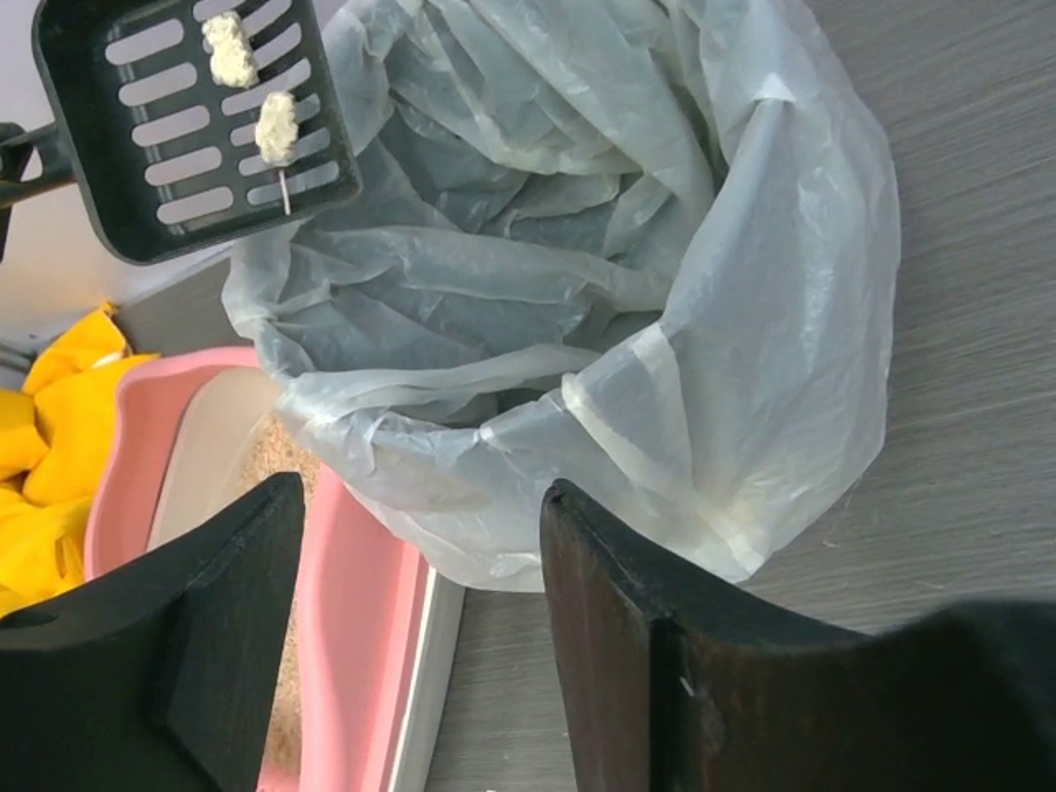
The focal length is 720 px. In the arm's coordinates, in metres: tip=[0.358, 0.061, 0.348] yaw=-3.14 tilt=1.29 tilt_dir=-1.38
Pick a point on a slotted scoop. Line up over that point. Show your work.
Slotted scoop: at (150, 136)
Going straight down, the gripper lands at: (733, 608)
Offset right in the picture ≈ -0.129 m
Offset up in the picture ≈ 0.159 m
Picture right, in the arm's axes = (cos(yaw), sin(yaw)) = (cos(-3.14), sin(-3.14)) = (-1.000, -0.002)
Picture up, in the arm's axes = (-sin(yaw), cos(yaw)) = (0.002, -1.000)
Move = offset right * picture right + offset up * picture up = -0.129 * (-1.000, -0.002) + 0.159 * (0.002, -1.000) = (0.129, -0.159) m
Target = tip + move = (0.358, 0.061) + (0.129, -0.159) = (0.487, -0.098) m
Distance to move = sqrt(0.129^2 + (-0.159)^2) = 0.205 m
Lined up already (within 0.02 m)? 0.205 >= 0.02, so no
